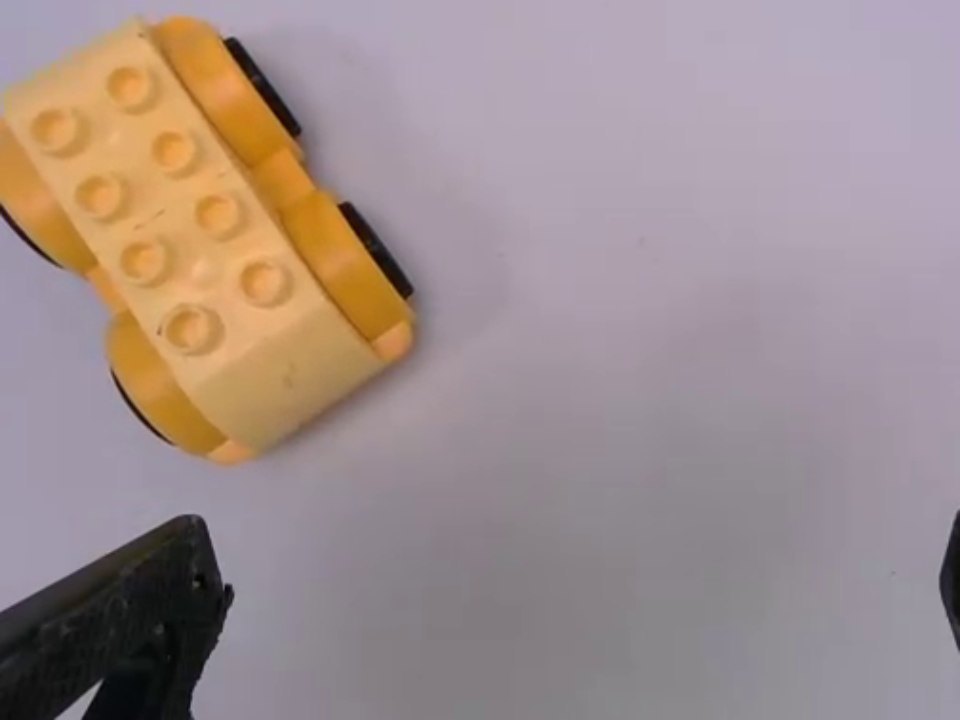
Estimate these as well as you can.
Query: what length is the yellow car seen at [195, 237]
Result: 8.9 centimeters
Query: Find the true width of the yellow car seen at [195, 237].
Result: 5.1 centimeters
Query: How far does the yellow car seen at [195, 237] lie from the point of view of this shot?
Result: 14.3 centimeters
